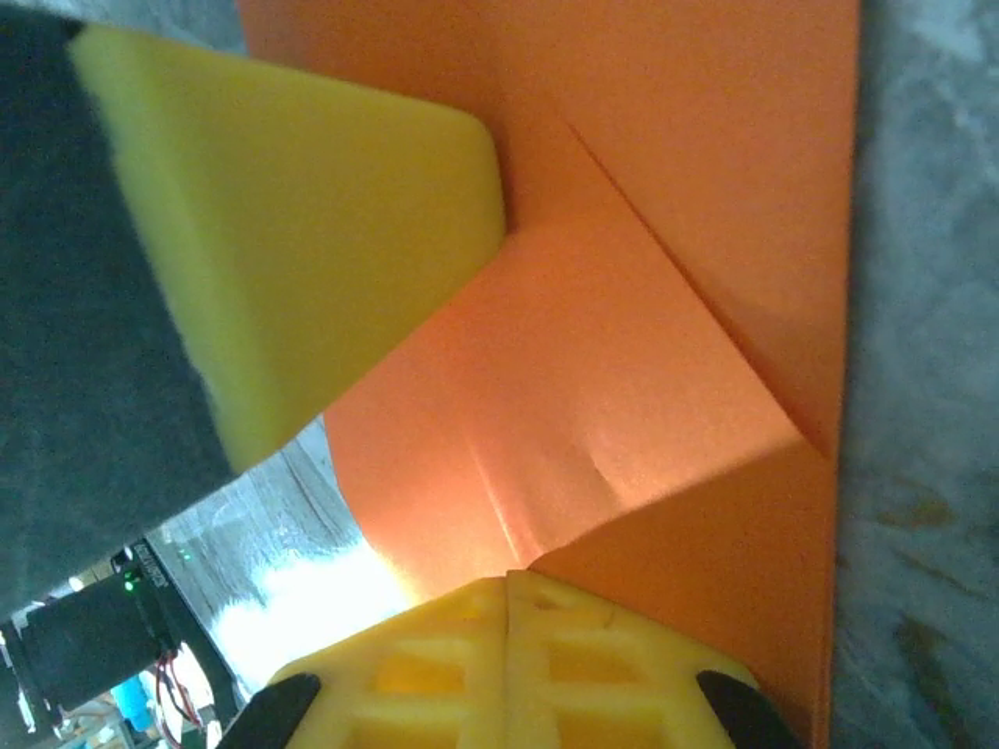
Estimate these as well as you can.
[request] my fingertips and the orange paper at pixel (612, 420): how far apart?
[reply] Roughly 4.0 centimeters.
